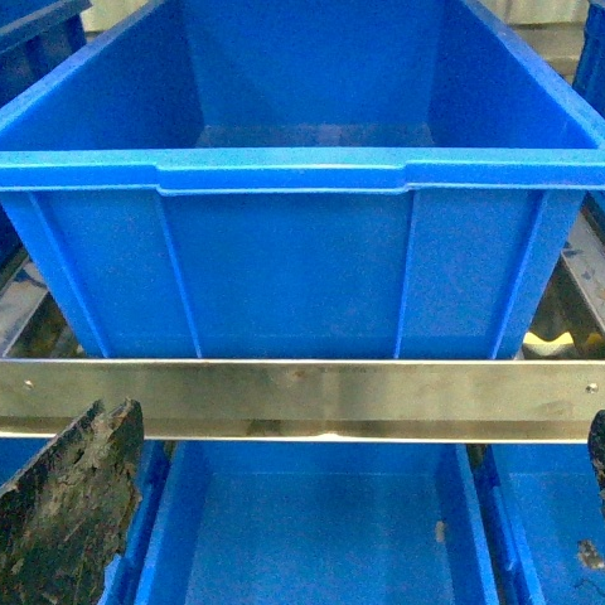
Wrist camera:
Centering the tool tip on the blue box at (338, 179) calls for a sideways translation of 0.2 centimeters left.
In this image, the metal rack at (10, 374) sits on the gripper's left.
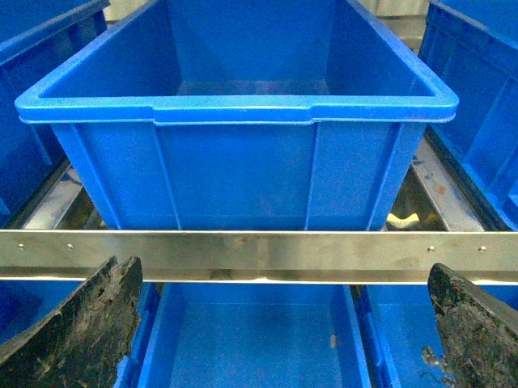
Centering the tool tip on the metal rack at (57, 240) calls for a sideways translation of 21.5 centimeters left.
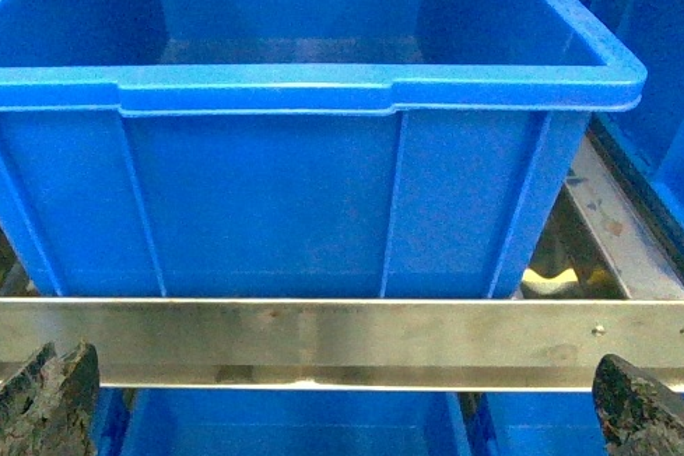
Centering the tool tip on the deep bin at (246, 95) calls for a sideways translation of 3.2 centimeters left.
